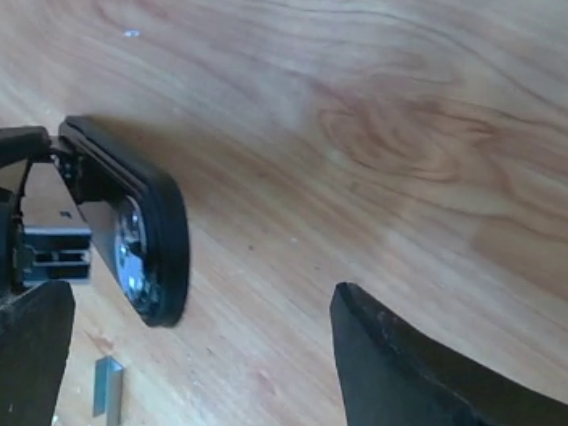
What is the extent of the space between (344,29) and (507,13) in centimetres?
4.6

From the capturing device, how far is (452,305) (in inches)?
6.73

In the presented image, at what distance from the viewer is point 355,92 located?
179 mm

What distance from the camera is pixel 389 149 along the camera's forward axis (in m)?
0.17

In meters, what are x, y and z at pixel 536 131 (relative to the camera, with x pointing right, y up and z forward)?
(0.057, 0.019, 0.149)

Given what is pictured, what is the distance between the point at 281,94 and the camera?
7.79 inches

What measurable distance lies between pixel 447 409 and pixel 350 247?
113mm

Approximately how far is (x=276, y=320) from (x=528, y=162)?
0.10 metres

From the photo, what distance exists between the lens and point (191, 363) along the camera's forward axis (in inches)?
10.00

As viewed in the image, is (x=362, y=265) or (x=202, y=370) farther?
(x=202, y=370)

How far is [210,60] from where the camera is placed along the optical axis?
21.7cm

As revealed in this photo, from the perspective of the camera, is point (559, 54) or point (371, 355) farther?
point (559, 54)

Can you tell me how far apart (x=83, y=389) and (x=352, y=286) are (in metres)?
0.23

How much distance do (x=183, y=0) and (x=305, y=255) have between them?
0.10 meters

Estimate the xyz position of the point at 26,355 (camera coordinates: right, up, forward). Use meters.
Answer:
(-0.047, -0.026, 0.111)

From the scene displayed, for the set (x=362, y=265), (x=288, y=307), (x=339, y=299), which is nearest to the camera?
(x=339, y=299)

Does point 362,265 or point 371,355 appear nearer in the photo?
point 371,355

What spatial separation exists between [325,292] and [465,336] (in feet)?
0.15

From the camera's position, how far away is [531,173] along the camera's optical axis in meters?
0.15

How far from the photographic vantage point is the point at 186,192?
0.24m

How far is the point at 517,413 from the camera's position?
7.6cm

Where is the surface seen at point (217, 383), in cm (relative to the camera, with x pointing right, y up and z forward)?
(-2.6, -6.7, 24.5)

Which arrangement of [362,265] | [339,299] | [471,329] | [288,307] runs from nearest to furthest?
[339,299] → [471,329] → [362,265] → [288,307]
